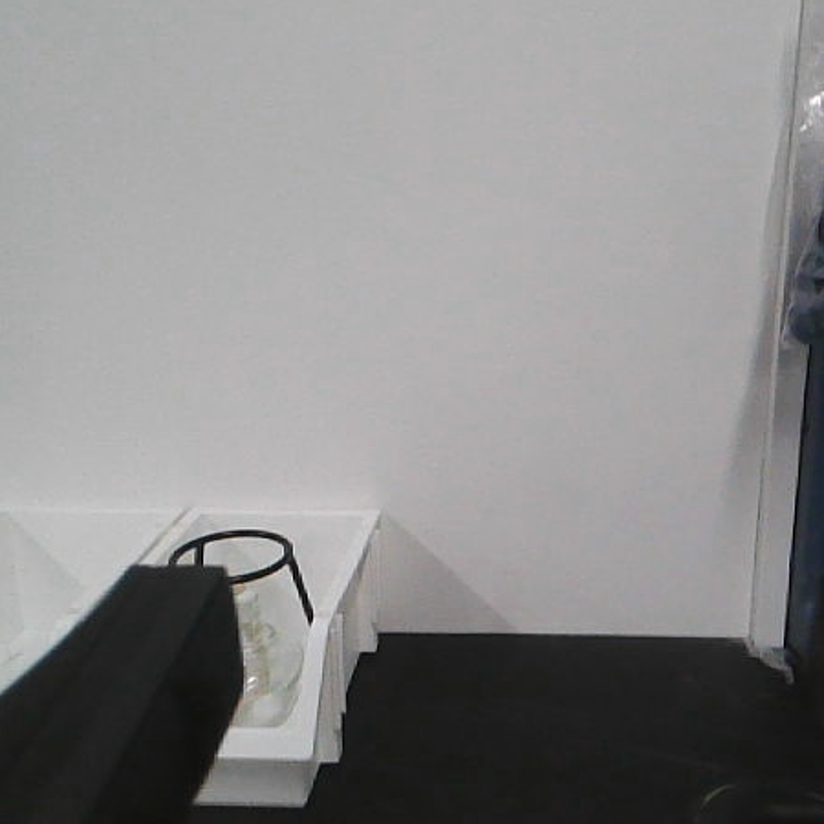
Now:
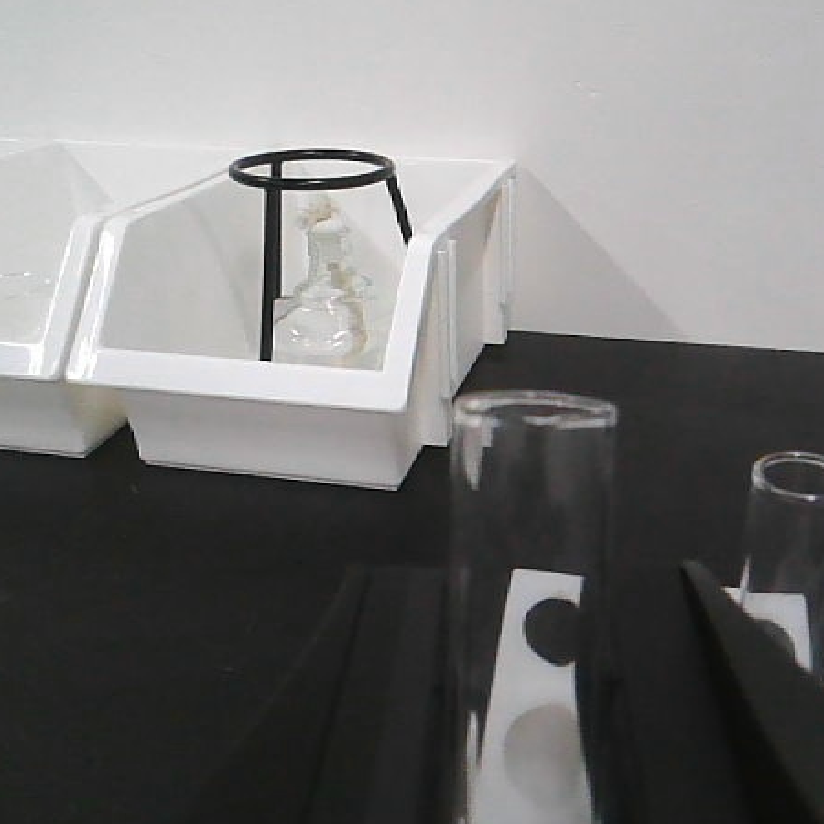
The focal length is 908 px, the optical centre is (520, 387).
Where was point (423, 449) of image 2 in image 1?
[320, 767]
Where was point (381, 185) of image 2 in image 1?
[285, 569]
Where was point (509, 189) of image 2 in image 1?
[376, 537]
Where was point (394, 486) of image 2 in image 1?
[302, 804]
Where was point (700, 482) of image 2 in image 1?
[524, 774]
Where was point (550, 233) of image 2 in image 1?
[408, 559]
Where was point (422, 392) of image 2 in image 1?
[321, 733]
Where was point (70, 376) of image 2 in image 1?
hidden
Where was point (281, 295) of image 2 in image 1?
hidden
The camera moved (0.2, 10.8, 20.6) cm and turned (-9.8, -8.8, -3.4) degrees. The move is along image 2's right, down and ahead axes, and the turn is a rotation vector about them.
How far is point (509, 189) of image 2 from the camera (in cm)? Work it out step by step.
In image 1: (376, 537)
Lens distortion: small
With the camera's turn undone = (376, 537) rotated by (9.8, 8.8, 3.4) degrees = (514, 375)
Disparity in y = 375 - 189 = 186 px
Pixels from centre = 375 - 387 = -12 px
Depth = (focal length * move down - pixels from centre * move ahead) / disparity = (908 * 10.8 - (-12) * 20.6) / 186 = (9806.4 - (-247.2)) / 186 = 10053.6 / 186 = 54.1 cm
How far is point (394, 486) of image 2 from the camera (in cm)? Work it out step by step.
In image 1: (302, 804)
Lens distortion: small
With the camera's turn undone = (302, 804) rotated by (9.8, 8.8, 3.4) degrees = (436, 612)
Disparity in y = 612 - 486 = 126 px
Pixels from centre = 612 - 387 = 225 px
Depth = (focal length * move down - pixels from centre * move ahead) / disparity = (908 * 10.8 - 225 * 20.6) / 126 = (9806.4 - 4635) / 126 = 5171.4 / 126 = 41.0 cm
